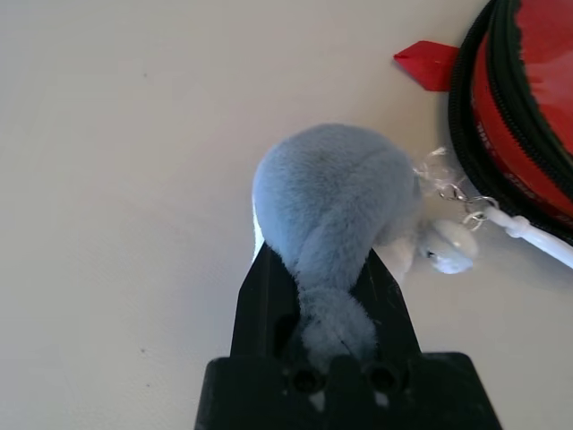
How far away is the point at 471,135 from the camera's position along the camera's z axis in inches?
5.95

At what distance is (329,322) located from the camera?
8.0 centimetres

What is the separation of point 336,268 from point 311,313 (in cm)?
1.3

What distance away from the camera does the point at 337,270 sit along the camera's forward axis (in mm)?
86

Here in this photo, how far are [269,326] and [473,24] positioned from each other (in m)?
0.176

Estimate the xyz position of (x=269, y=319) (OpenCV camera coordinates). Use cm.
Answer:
(-0.4, 2.2, 7.7)

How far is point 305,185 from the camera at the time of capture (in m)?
0.090

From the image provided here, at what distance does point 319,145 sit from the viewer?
0.098 m

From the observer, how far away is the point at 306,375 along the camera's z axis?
6.3 centimetres

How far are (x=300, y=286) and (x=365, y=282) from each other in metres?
0.017

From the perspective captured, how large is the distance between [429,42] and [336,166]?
11.8cm

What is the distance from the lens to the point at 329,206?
0.088m

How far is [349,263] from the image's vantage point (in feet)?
0.287

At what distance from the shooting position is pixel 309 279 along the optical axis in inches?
3.37

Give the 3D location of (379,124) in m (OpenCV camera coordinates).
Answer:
(0.042, -0.042, 0.160)

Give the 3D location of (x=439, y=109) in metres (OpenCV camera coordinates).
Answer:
(0.069, -0.049, 0.160)

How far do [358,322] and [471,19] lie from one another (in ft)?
0.556

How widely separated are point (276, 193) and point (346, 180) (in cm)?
1.9
